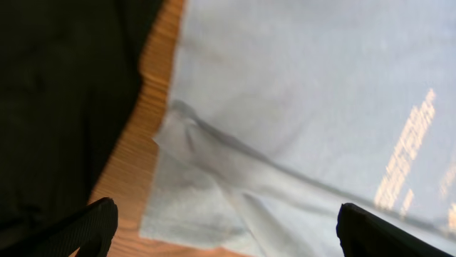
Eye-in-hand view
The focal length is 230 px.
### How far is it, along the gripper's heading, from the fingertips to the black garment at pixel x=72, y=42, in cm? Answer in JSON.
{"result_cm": 14.5}

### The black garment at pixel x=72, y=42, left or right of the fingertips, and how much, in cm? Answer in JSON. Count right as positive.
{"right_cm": -13.8}

